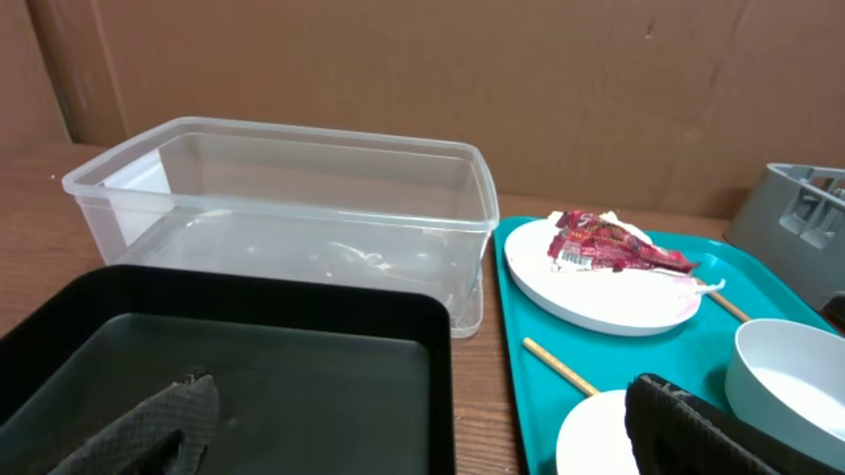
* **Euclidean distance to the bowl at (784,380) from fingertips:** 37.4 centimetres.
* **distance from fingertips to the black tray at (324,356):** 24.1 centimetres.
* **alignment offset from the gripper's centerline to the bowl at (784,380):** Right 28.1 centimetres / down 17.1 centimetres.
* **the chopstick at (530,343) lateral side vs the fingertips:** Right.
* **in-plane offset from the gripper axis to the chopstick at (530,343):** Right 8.5 centimetres / down 15.3 centimetres.
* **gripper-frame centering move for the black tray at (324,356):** Left 7.4 centimetres / down 14.6 centimetres.
